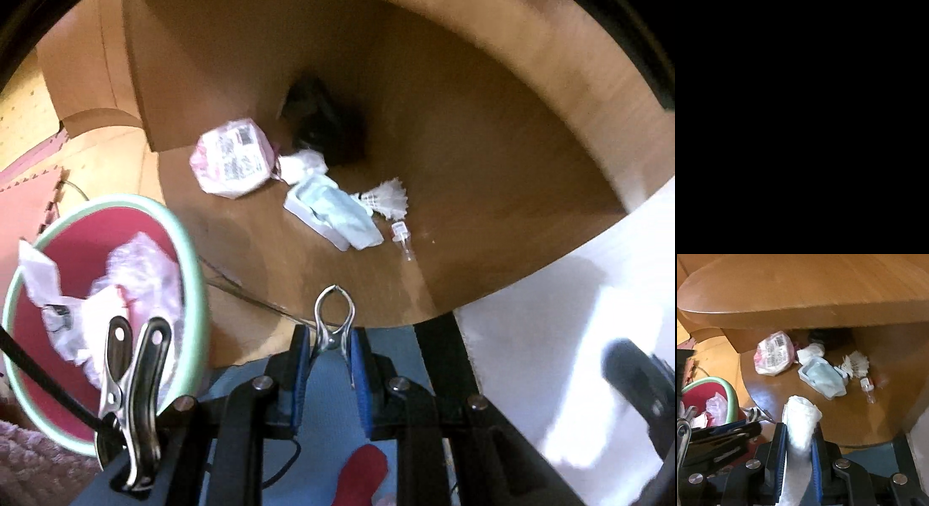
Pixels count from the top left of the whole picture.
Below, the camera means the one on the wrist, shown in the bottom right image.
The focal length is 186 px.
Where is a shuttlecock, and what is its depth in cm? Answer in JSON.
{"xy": [856, 362], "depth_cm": 42.2}
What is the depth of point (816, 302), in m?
0.12
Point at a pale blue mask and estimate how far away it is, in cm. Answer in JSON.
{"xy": [825, 379], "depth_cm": 43.4}
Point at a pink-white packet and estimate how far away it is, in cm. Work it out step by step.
Pixel: (773, 353)
Edges: (754, 365), (792, 344)
Apparent size = sqrt((792 - 754)^2 + (365 - 344)^2) = 43 px
True size: about 13.2 cm
Distance from the camera = focal length * true size / apparent size = 186 * 13.2 / 43 = 57.1 cm
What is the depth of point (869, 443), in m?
0.37
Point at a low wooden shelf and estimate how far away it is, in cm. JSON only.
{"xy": [860, 419], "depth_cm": 40.1}
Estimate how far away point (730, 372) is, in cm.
79.7
